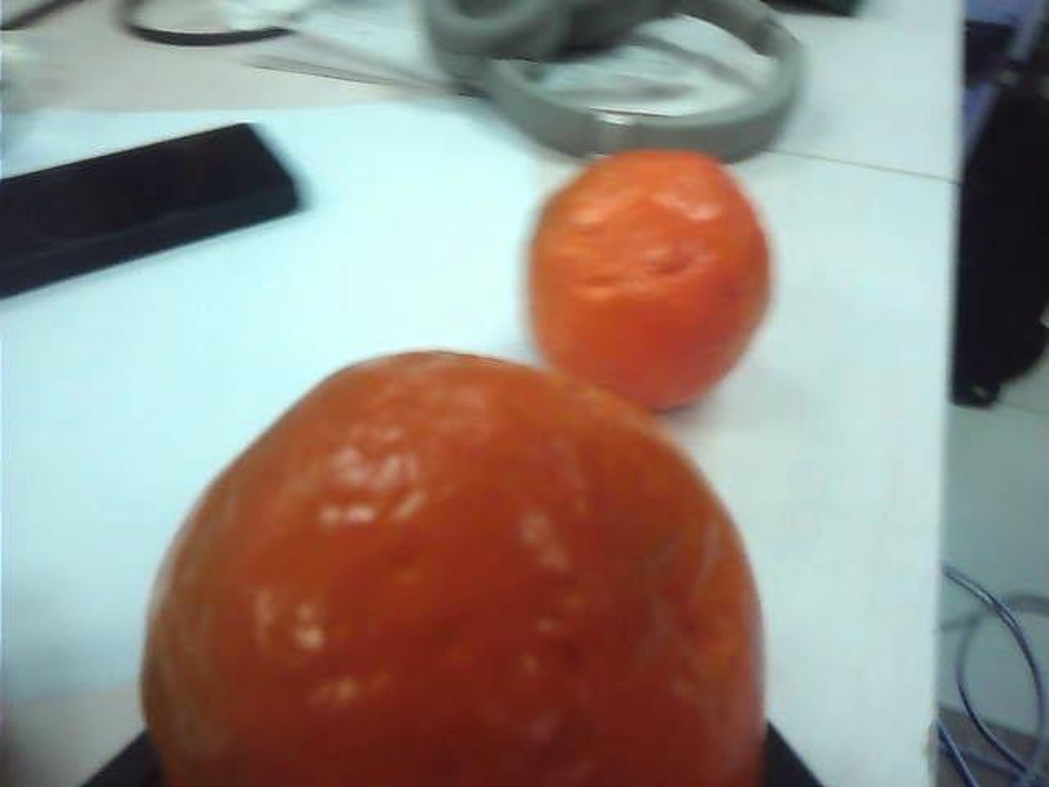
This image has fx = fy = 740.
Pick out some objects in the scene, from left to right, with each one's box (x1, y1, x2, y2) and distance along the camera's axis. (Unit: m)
black smartphone: [0, 125, 298, 297]; 0.302 m
black cable: [116, 0, 290, 46]; 0.476 m
gray headphones: [425, 0, 803, 161]; 0.378 m

